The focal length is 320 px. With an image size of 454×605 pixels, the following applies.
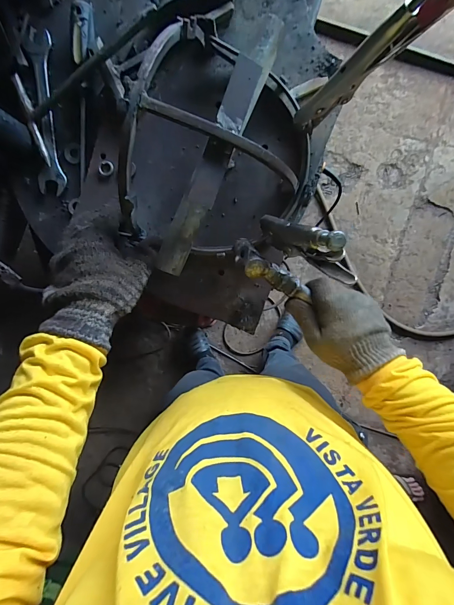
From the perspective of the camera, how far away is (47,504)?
0.27m

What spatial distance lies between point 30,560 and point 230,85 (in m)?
0.43

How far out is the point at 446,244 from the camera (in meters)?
1.20

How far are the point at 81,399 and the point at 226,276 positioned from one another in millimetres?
217

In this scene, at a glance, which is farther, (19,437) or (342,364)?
(342,364)

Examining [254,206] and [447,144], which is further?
[447,144]

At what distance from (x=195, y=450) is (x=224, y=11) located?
47.7 cm

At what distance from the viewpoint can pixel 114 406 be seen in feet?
4.14

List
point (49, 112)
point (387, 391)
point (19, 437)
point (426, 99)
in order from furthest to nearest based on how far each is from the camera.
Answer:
point (426, 99) > point (49, 112) > point (387, 391) > point (19, 437)

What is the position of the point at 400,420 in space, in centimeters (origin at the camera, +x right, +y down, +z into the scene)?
(18.5, 12.6, 34.3)

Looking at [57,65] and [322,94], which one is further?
[57,65]

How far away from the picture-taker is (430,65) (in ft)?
3.73

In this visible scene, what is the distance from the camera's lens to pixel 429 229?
1202mm

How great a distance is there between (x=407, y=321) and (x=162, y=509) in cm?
125.6

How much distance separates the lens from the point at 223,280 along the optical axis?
41.8cm

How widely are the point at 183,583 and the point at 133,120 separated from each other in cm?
34.2

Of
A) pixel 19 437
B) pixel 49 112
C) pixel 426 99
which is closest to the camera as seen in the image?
pixel 19 437

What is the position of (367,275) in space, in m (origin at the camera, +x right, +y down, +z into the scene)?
(0.537, -0.103, 1.225)

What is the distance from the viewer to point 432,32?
112.4 cm

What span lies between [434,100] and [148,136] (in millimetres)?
1241

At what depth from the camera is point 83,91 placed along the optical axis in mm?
412

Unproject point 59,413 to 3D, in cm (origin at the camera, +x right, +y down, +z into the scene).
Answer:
(-14.9, 9.9, 28.6)

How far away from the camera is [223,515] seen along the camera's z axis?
0.680 ft
